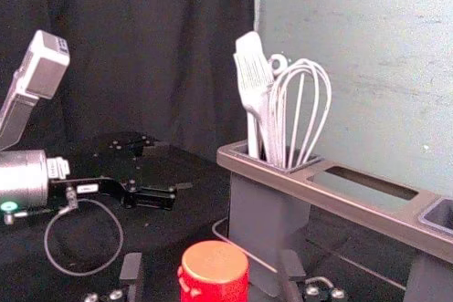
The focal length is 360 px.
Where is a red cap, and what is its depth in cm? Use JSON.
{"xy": [214, 272], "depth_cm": 14.7}
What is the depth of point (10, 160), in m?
0.337
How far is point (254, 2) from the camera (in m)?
0.877
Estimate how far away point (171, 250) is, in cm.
43.9
